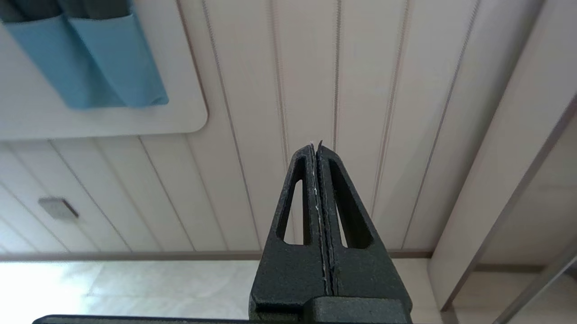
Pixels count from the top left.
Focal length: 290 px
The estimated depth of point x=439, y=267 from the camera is 93.4cm.
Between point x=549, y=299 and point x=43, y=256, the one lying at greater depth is point x=43, y=256.
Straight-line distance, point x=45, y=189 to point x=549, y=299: 160.9cm.
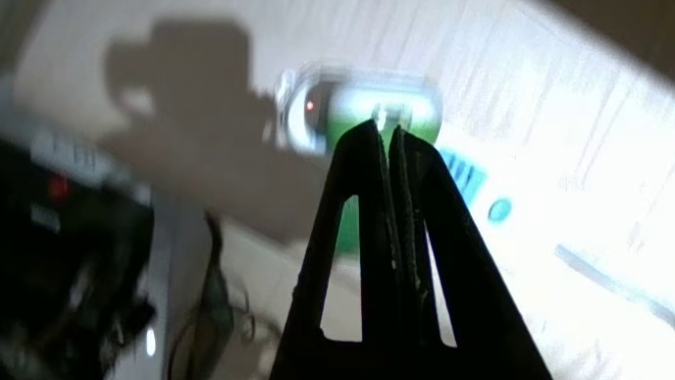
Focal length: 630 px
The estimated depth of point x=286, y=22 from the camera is 33.4cm.
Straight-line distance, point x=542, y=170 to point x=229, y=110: 17.8cm.
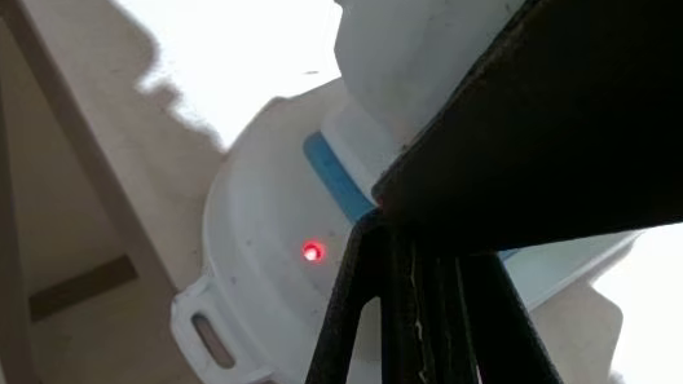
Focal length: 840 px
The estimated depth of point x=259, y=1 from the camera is 21.9cm.
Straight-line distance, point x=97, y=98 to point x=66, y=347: 76.0cm.
